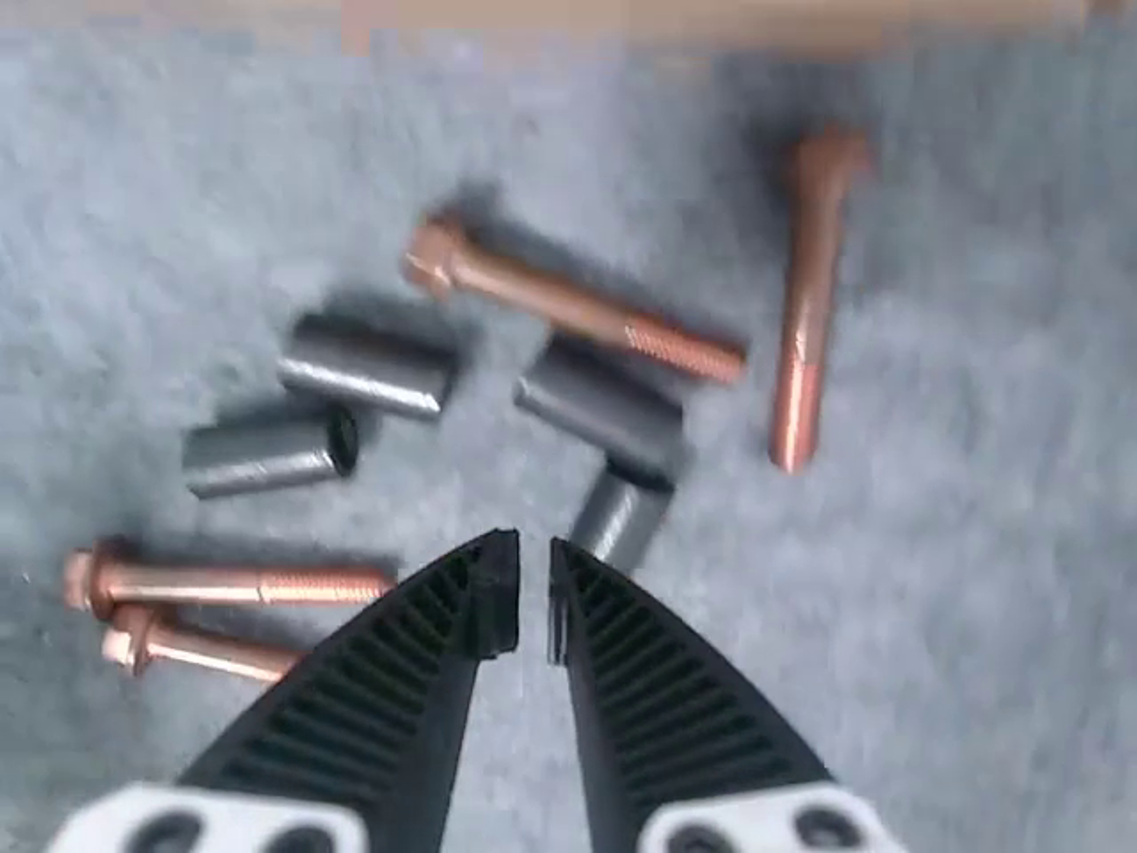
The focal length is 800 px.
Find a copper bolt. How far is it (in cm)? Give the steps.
Location: (445, 262)
Opposite edges: (411, 244), (709, 378)
Size in pixels = sqrt((709 - 411)^2 + (378 - 244)^2) = 327 px
True size: about 6.8 cm
Depth = focal length * true size / size in pixels = 800 * 6.8 / 327 = 16.6 cm
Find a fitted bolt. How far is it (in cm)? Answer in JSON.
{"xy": [103, 578], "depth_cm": 18.6}
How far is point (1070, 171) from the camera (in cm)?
16.3
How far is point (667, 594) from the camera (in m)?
0.200
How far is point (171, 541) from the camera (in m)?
0.198
